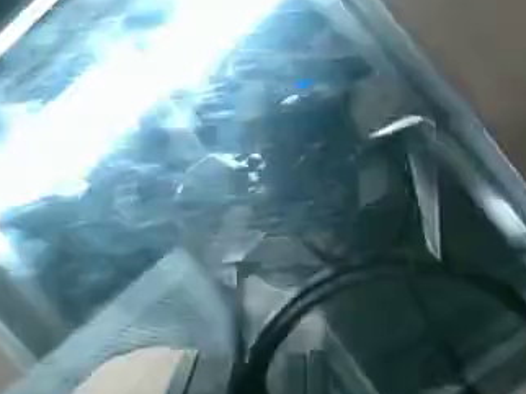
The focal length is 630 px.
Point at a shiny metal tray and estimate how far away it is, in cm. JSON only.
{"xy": [173, 74], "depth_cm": 26.1}
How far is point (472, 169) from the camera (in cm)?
26.1
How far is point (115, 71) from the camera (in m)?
0.262
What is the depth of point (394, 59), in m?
0.255
